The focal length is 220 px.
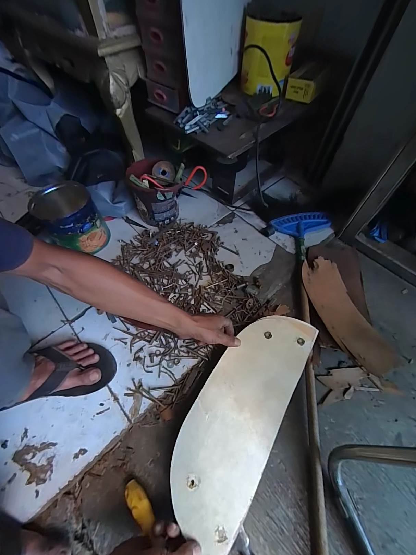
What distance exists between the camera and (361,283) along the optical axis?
65.0 centimetres

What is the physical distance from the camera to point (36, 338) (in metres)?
0.544

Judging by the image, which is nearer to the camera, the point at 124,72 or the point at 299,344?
the point at 299,344

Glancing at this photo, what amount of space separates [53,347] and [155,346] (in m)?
0.220

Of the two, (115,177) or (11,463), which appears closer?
(11,463)

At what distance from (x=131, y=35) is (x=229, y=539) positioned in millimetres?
1031

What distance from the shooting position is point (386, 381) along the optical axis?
50.9 centimetres

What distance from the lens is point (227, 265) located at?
0.649 metres

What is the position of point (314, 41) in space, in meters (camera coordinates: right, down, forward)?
(0.305, -0.674, 0.642)

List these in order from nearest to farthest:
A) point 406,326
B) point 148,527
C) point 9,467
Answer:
point 148,527, point 9,467, point 406,326

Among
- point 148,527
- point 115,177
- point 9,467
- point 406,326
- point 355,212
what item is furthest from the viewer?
point 115,177

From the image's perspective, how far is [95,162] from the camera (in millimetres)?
720

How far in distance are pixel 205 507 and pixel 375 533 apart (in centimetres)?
29.8

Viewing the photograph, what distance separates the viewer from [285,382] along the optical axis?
0.464 meters

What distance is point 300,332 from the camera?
1.696ft

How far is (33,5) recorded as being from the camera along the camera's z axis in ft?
1.958

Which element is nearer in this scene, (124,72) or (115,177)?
(124,72)

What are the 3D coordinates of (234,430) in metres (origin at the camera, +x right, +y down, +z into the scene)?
(0.050, 0.290, 0.425)

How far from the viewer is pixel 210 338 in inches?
17.54

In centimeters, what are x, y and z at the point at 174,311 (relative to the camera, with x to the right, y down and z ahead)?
(-6.3, 6.3, 42.0)

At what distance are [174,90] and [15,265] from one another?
57.6cm

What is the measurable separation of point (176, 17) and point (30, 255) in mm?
518

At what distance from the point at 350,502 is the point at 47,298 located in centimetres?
78.2
